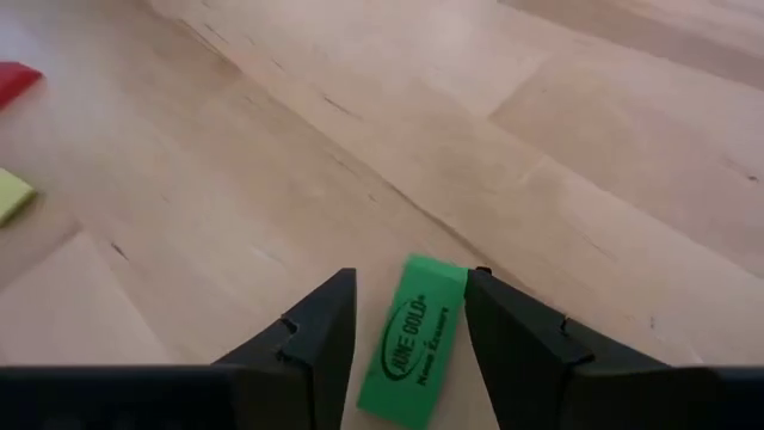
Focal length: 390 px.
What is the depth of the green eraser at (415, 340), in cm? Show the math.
Physical span ≈ 1.9 cm
Edges: (385, 330), (449, 352)
Span in the image = √((449 - 385)² + (352 - 330)²) = 68 px
Distance = focal length × physical span / span in the image = 390 × 1.9 / 68 = 10.9 cm
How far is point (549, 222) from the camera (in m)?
0.128
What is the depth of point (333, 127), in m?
0.160
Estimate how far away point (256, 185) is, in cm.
15.0
